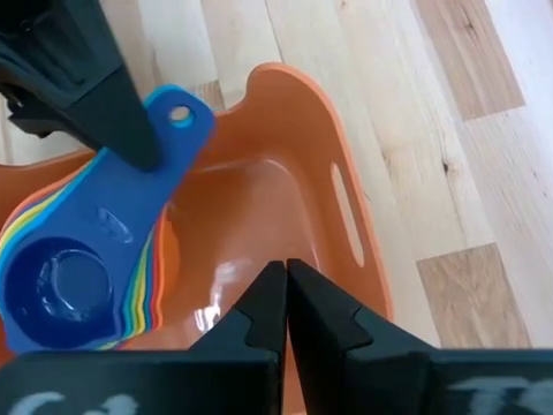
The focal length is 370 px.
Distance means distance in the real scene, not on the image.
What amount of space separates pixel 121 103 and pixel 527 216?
0.745 ft

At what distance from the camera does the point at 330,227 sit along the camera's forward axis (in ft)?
0.73

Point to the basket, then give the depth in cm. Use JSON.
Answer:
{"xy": [339, 219], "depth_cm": 21.3}

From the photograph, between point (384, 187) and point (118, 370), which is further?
point (384, 187)

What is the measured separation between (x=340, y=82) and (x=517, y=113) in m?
0.11

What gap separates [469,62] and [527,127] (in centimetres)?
5.4

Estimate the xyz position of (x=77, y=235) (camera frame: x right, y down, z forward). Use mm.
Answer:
(-76, 11, 137)

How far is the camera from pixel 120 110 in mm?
133

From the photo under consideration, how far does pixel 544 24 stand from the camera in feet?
0.83

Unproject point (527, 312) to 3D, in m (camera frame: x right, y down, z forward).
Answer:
(0.139, 0.059, 0.216)

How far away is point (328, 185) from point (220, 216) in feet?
0.23

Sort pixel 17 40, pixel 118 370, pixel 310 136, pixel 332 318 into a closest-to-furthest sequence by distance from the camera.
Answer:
pixel 118 370 < pixel 332 318 < pixel 17 40 < pixel 310 136

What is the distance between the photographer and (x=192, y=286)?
226 millimetres

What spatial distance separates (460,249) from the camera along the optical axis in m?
0.23

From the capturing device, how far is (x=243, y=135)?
219 millimetres

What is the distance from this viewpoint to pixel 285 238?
23.0 centimetres

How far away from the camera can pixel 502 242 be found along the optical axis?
8.84 inches

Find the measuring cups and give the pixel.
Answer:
(90, 271)

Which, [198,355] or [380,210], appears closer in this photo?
[198,355]
